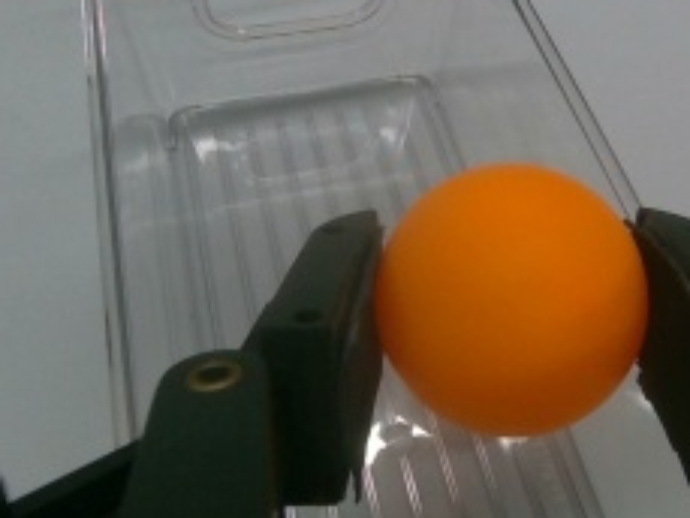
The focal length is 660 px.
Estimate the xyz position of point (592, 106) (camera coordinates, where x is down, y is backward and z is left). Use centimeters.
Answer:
(-5.6, -22.8, -9.1)

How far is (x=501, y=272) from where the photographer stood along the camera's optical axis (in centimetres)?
6.9

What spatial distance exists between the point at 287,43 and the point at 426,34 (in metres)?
0.060

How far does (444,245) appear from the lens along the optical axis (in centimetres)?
7.3

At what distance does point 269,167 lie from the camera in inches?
8.49

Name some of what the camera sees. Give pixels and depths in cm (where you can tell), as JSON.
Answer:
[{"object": "clear plastic box", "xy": [143, 55]}, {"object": "orange ball", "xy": [507, 299], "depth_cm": 6.9}]

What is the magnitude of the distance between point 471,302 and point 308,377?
2.0 cm

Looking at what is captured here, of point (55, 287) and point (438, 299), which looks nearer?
point (438, 299)

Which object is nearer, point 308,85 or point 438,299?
point 438,299

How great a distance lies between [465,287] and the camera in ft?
0.232

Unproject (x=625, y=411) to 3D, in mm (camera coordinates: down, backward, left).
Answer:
(43, -177, -79)

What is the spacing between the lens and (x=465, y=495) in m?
0.170

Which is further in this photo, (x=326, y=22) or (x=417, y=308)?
(x=326, y=22)

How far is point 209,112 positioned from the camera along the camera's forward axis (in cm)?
22.4

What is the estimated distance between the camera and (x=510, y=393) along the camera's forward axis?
74mm

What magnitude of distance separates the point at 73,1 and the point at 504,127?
0.162 m

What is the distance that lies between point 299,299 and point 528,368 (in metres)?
0.028

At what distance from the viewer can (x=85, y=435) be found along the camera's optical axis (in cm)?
18.2
